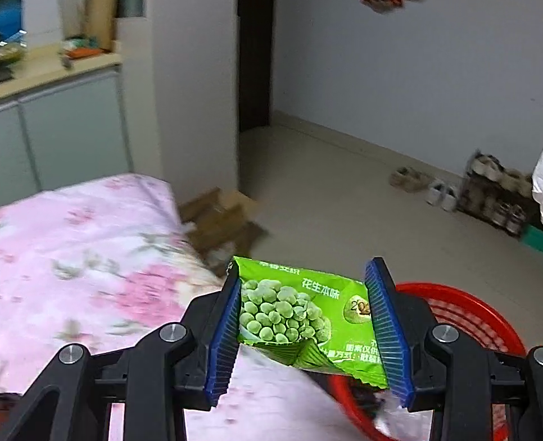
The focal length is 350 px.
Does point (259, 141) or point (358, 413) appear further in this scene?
point (259, 141)

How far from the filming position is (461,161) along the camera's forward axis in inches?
67.90

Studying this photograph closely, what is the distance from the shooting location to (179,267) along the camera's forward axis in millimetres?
355

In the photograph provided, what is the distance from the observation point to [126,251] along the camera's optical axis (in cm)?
37.0

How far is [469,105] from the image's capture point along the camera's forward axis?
60.96 inches

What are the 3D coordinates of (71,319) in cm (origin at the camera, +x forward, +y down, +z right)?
(28.6, 9.9, -19.4)

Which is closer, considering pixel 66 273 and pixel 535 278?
pixel 66 273

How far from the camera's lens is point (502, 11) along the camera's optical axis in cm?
117.3

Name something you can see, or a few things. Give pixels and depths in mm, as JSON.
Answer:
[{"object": "green snack packet", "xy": [301, 317], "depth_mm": 102}]

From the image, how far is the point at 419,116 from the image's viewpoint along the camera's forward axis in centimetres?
179.2

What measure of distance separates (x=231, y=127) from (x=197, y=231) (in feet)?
1.28

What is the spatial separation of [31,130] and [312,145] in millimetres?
1717

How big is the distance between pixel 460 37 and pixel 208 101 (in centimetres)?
133.1

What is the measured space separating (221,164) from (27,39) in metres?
1.11

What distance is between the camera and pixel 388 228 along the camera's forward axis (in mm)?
1518

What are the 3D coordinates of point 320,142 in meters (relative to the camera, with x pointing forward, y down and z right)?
(2.278, -0.521, 0.329)

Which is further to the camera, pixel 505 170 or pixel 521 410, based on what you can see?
pixel 505 170

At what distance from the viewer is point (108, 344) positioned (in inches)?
10.56
